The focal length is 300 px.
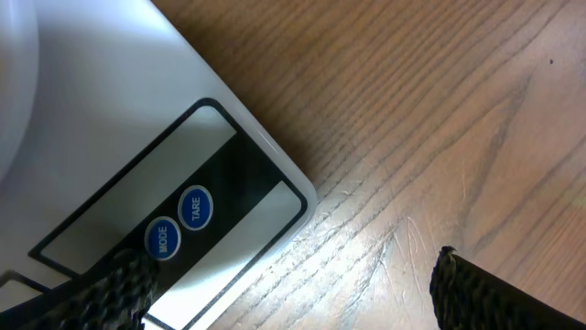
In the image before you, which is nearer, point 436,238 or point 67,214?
point 67,214

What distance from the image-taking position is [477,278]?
0.244 ft

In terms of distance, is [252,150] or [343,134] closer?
[252,150]

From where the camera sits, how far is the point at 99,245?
0.088 meters

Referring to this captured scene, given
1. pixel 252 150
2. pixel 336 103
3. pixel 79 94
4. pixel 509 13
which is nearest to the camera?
pixel 79 94

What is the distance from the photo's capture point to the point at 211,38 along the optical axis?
0.109 meters

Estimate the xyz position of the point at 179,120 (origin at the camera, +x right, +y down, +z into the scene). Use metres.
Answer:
(-0.035, -0.013, 0.089)

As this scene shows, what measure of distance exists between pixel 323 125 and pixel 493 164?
0.343ft

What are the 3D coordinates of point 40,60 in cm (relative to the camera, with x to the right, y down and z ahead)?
(-6.4, -2.7, 7.4)

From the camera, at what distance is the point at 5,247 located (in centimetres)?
7.9

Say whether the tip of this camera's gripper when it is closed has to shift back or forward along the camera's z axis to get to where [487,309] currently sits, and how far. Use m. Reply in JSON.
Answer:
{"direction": "back", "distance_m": 0.024}

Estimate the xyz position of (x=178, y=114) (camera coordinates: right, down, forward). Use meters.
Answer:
(-0.035, -0.015, 0.089)

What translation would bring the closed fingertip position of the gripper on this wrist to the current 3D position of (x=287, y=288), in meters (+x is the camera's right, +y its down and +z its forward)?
(-0.002, 0.022, 0.039)

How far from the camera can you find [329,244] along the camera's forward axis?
13.8 centimetres

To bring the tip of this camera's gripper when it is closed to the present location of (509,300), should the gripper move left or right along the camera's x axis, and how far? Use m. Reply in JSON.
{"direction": "right", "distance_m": 0.048}

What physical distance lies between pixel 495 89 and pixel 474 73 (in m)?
0.017

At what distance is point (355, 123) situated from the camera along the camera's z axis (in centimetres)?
13.3

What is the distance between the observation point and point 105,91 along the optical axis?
81mm

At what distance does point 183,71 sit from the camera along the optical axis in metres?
0.088

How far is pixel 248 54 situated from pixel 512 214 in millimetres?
174

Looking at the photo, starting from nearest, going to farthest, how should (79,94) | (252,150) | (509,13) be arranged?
1. (79,94)
2. (252,150)
3. (509,13)

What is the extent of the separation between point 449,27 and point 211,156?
12.7 centimetres

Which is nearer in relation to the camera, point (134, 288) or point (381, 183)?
point (134, 288)

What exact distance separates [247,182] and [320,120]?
0.045 m

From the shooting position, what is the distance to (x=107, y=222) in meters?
0.088

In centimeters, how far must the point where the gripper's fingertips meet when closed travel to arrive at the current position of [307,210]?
2.6
